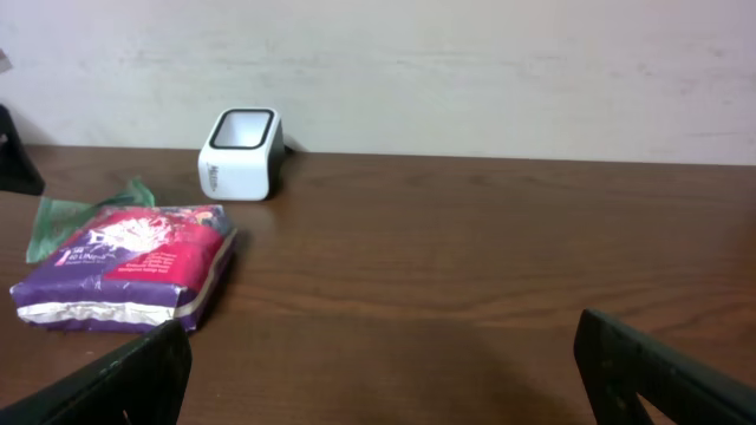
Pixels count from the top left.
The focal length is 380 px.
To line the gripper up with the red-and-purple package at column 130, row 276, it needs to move 0.18 metres left.
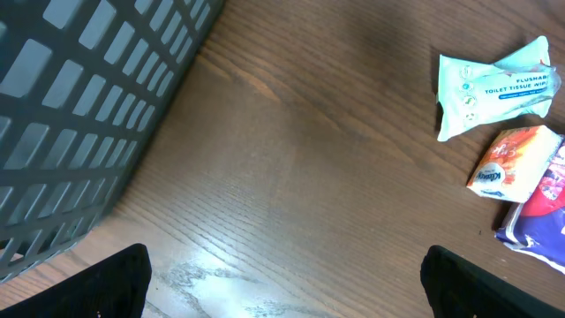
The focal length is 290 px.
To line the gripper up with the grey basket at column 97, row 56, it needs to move 0.11 metres left.
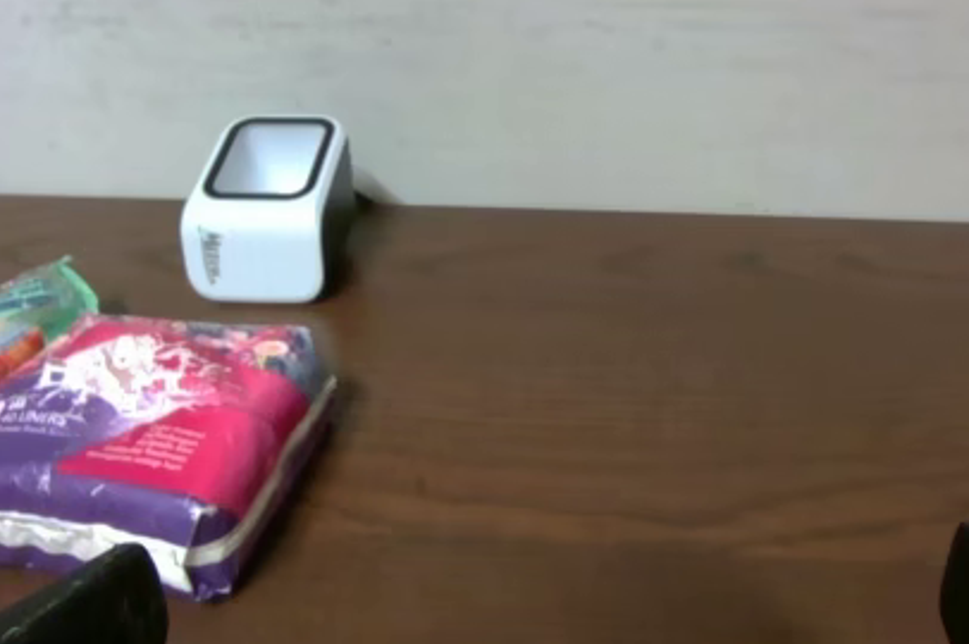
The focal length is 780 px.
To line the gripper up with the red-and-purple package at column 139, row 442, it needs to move 0.15 metres left.
